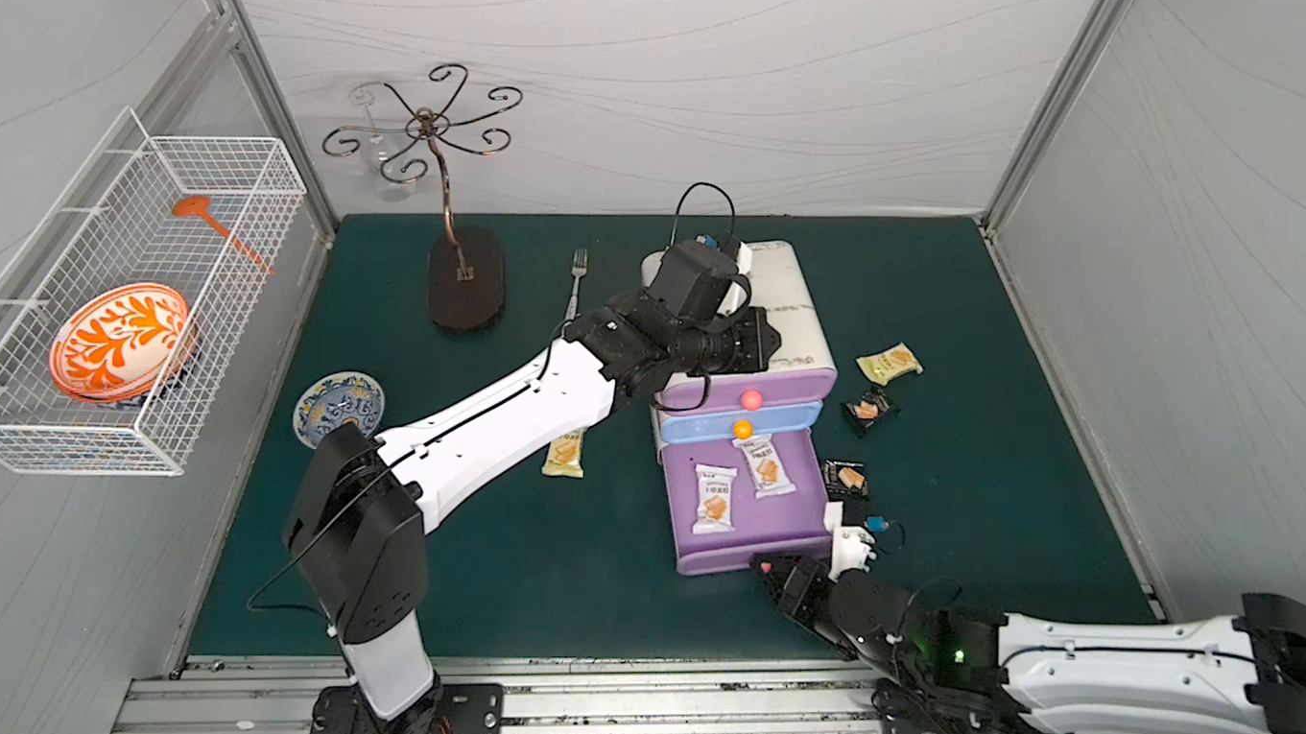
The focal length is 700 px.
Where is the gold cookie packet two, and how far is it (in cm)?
(883, 367), 103.1 cm
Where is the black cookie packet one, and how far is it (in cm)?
(860, 416), 98.4 cm
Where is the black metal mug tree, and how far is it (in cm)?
(464, 273), 112.9 cm
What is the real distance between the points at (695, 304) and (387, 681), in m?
0.41
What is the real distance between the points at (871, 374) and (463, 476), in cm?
72.5
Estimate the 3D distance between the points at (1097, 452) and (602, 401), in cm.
84.3
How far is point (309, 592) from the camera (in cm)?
47.8
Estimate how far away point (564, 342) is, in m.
0.57
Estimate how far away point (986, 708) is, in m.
0.62
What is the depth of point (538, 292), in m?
1.12
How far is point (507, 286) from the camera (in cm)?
113.8
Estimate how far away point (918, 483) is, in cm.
92.0
